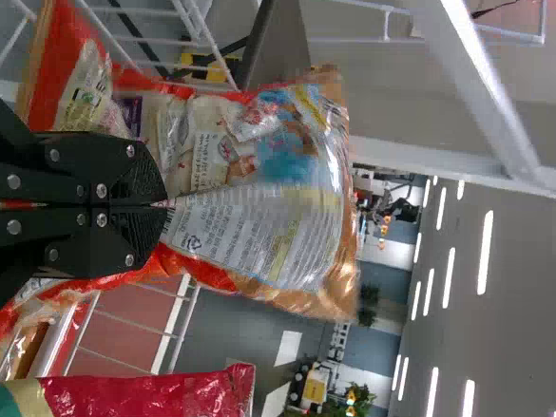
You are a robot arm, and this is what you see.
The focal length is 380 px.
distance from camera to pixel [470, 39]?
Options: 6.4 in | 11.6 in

6.4 in

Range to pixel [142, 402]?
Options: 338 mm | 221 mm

221 mm

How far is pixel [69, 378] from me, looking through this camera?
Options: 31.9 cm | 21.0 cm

21.0 cm

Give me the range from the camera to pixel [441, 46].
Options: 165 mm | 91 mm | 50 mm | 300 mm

165 mm

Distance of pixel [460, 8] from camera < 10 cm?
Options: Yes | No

No

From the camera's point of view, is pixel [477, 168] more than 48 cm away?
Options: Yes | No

No

